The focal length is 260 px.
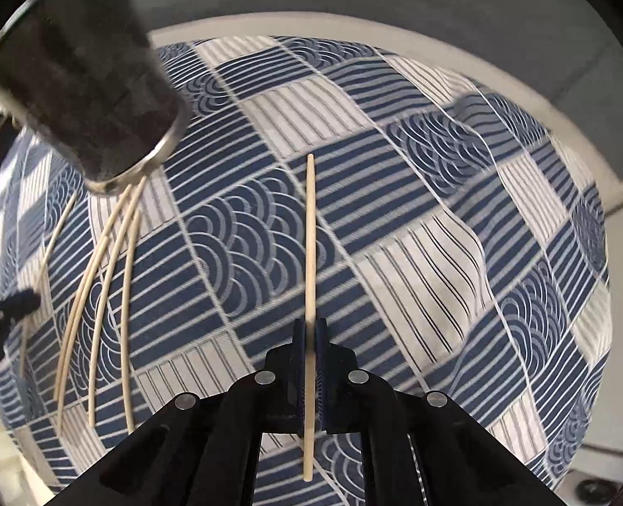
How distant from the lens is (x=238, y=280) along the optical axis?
135mm

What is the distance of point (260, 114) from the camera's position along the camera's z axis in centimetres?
16.8

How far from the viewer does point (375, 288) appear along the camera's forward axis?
0.134m

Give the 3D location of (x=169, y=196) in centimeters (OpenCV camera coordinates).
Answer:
(-9.4, -3.9, 15.0)

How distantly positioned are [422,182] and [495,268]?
0.075 m

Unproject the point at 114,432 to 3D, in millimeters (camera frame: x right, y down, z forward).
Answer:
(-135, 123, 103)

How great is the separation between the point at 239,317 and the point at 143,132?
0.140 metres

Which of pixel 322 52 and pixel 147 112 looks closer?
pixel 147 112

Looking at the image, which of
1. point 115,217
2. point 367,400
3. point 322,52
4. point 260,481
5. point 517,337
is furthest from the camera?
point 322,52

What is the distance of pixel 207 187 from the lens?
0.495ft

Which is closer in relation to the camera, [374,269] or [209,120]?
[374,269]

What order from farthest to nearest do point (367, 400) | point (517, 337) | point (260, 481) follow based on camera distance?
point (517, 337), point (260, 481), point (367, 400)

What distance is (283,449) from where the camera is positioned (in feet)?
0.358

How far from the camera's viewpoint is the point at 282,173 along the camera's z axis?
6.04 inches

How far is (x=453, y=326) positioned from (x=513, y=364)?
2.46 inches

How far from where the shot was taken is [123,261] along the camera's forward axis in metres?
0.137

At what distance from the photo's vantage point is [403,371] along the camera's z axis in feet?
0.399

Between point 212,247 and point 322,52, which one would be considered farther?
point 322,52

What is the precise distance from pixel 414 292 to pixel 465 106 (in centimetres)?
18.5

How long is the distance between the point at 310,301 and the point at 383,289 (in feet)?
0.131

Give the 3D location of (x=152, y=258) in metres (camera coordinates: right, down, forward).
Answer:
(-0.098, 0.003, 0.138)

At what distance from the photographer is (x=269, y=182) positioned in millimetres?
152

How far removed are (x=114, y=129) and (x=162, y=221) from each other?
73 millimetres
